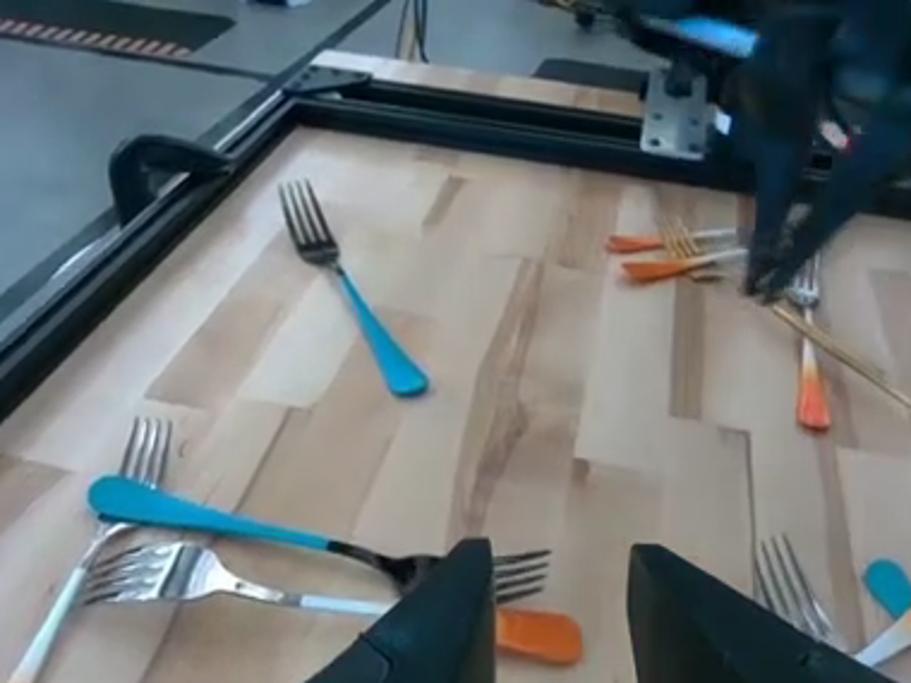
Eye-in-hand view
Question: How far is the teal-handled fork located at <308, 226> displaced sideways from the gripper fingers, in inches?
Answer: left: 5.3 inches

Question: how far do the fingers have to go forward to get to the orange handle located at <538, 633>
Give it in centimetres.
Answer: 16.2 centimetres

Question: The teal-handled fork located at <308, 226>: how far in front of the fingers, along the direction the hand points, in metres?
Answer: 0.429 metres

